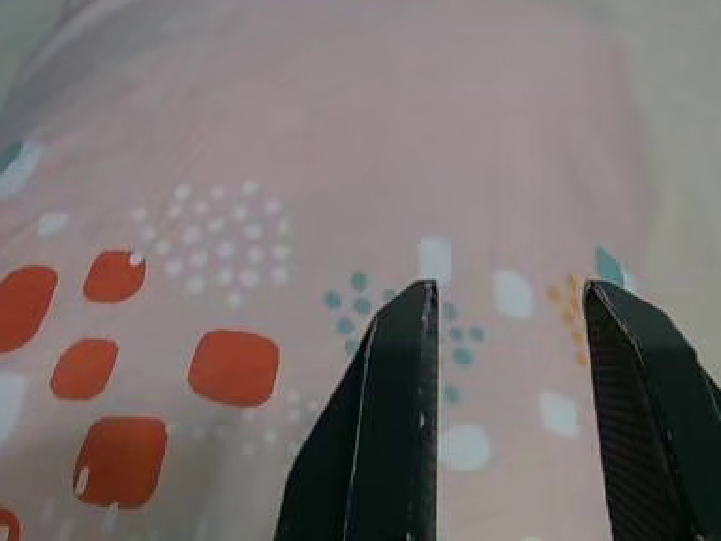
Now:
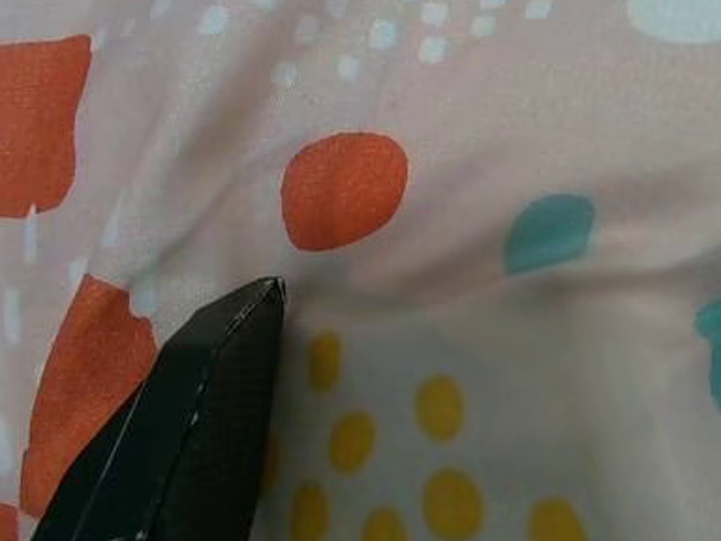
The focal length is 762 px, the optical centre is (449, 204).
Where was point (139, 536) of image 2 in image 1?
on the gripper
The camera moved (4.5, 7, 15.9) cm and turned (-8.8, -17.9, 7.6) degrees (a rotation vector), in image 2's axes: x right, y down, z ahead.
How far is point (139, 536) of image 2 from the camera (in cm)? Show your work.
Match in image 1: it moves with the camera, so can't triangulate
Depth by eye ≈ 6.5 cm
